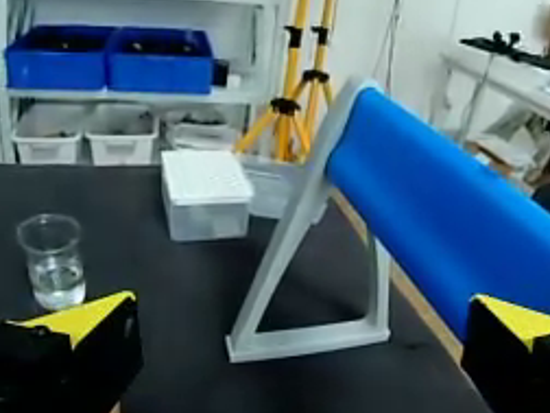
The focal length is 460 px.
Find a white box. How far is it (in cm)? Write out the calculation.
Location: (206, 191)
Edges: (164, 196), (252, 196)
Size in the image = 252 − 164 = 88 px
Physical size ≈ 10.8 cm
Depth = focal length × physical size ÷ size in the image = 460 × 10.8 ÷ 88 = 56.5 cm
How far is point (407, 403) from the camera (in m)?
0.37
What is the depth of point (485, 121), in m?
3.04
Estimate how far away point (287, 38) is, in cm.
189.5
